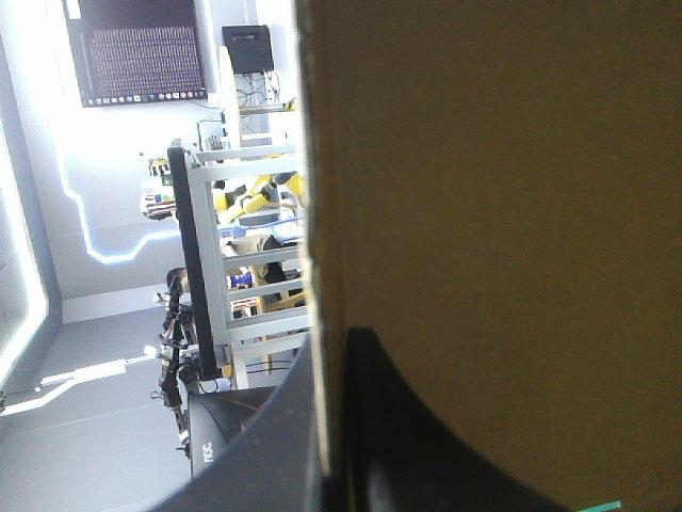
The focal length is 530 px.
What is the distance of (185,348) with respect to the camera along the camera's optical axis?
2802 mm

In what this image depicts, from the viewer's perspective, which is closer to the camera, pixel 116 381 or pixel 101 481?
pixel 101 481

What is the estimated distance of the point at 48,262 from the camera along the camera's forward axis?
5.13m

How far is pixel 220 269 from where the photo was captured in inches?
89.85

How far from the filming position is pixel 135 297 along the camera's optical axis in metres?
5.42

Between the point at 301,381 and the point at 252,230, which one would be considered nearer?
the point at 301,381

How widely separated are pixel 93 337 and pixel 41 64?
8.274 ft

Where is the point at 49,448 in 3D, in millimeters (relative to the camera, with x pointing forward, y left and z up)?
(3943, 2124, -1621)

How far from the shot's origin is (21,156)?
15.680ft

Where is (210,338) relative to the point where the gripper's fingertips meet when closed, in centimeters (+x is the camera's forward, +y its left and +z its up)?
(232.6, 58.5, -47.3)

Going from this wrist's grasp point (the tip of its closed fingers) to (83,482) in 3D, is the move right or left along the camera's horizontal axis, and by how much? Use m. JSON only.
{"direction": "left", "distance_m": 1.757}

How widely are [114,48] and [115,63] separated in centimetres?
12.9

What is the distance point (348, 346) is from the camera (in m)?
0.11

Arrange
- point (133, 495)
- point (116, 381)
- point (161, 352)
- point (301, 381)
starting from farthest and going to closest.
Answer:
point (116, 381) > point (133, 495) > point (161, 352) > point (301, 381)

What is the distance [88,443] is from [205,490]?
4.60m

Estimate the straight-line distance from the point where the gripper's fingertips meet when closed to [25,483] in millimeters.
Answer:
4512

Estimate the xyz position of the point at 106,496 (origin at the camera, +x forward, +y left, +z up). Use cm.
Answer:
(361.0, 156.2, -181.0)

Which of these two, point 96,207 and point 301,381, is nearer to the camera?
point 301,381

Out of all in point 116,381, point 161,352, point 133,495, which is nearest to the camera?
point 161,352

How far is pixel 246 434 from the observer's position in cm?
7.7

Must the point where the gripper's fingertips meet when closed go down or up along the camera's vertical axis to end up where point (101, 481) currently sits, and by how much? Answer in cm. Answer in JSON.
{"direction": "down", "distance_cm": 172.2}

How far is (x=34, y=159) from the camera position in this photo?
4870mm

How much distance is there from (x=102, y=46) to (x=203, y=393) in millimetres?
3518

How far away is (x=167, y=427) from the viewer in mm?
4107

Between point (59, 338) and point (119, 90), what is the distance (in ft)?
7.93

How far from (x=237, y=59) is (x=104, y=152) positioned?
153.8cm

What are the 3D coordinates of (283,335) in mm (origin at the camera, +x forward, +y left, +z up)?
(2940, 294, -590)
